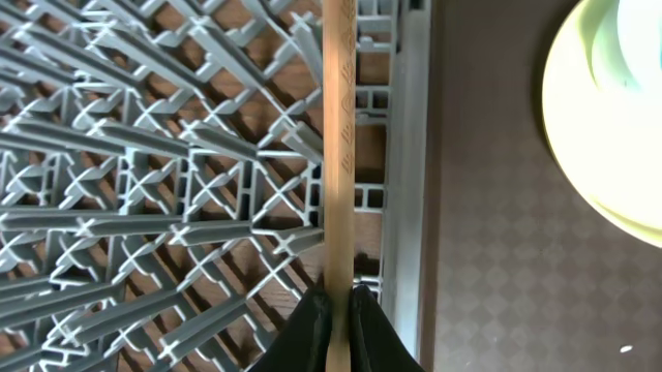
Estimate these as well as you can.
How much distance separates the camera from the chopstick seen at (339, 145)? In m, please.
0.08 m
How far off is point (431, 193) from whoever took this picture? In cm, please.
23 cm
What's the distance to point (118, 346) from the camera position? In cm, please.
25 cm
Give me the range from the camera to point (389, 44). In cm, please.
24 cm
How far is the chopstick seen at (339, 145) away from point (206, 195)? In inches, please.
7 in
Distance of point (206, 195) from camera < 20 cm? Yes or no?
No
